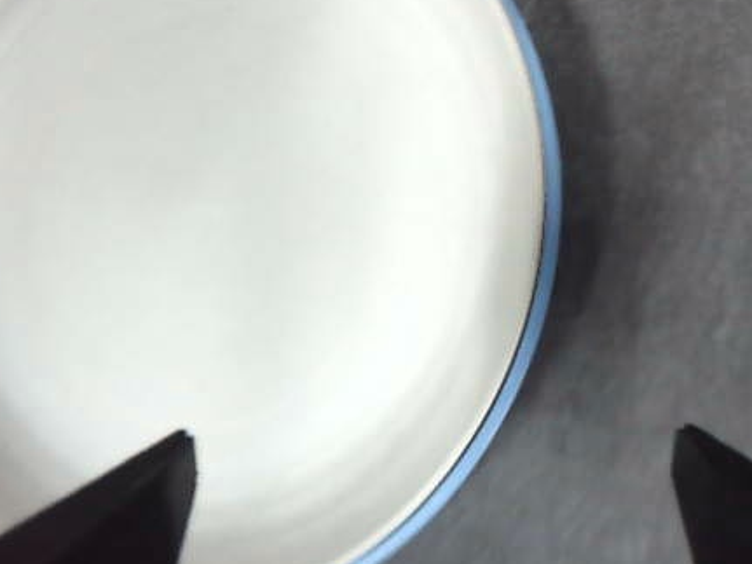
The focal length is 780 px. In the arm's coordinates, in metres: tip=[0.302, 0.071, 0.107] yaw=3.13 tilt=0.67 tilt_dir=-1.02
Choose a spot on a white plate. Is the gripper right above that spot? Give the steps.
White plate: pixel (194, 222)
Spot straight below the gripper: (558, 438)
Gap right in the image ≈ -0.104 m
Gap up in the image ≈ 0.060 m
Image right, in the arm's axes = (cos(yaw), sin(yaw)) = (cos(3.13), sin(3.13)) = (-1.000, 0.012)
Image up, in the arm's axes = (-sin(yaw), cos(yaw)) = (-0.012, -1.000)
Move = gap right × image right + gap up × image up = -0.104 × (-1.000, 0.012) + 0.060 × (-0.012, -1.000) = (0.103, -0.061) m
Target = tip + move = (0.302, 0.071) + (0.103, -0.061) = (0.405, 0.010) m
Distance to move = √(0.103² + (-0.061)²) = 0.120 m
Lined up (within 0.02 m)? 0.120 ≥ 0.02, so no
